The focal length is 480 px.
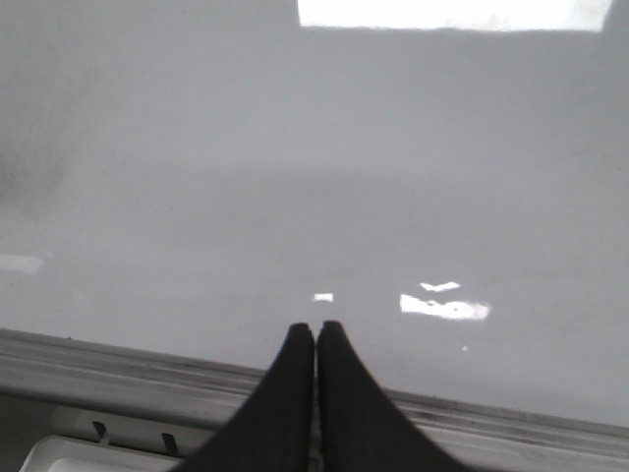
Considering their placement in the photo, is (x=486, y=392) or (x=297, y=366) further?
(x=486, y=392)

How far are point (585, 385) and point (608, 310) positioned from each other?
0.023 m

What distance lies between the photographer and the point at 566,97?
149mm

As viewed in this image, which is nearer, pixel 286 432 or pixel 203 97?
pixel 286 432

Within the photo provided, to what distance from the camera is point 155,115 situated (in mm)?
162

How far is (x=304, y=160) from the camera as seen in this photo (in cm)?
15.6

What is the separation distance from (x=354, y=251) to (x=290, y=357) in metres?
0.061

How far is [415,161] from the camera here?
152 millimetres

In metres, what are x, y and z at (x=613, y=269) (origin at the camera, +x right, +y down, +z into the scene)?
(0.088, 0.013, 0.144)

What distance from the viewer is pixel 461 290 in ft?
0.487

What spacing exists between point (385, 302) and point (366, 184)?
0.124 feet

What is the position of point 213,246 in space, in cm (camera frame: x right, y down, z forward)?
(-3.4, 0.7, 15.7)

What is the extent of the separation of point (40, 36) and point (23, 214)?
0.204 ft

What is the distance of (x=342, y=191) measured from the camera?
0.154 meters

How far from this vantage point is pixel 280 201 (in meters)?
0.156

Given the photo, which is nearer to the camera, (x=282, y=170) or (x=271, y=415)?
(x=271, y=415)

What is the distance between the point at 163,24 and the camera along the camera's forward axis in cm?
16.4

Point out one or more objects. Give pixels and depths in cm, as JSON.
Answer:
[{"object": "rail", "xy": [119, 365], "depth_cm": 15.5}]
